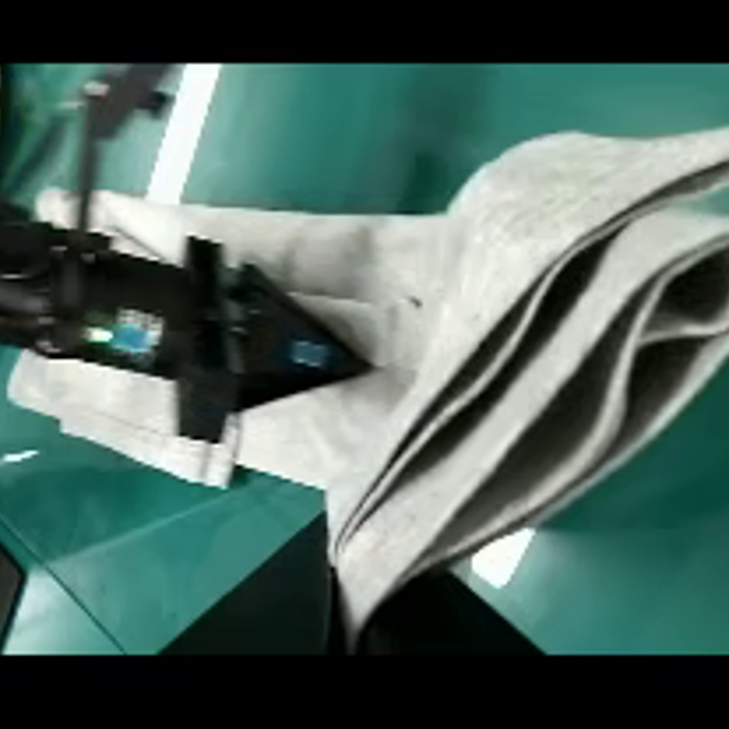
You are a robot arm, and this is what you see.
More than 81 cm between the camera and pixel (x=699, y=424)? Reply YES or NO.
NO

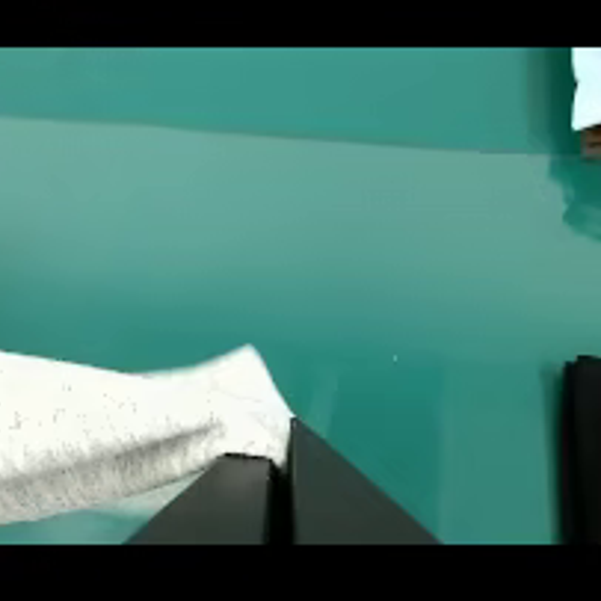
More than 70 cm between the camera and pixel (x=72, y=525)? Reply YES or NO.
NO

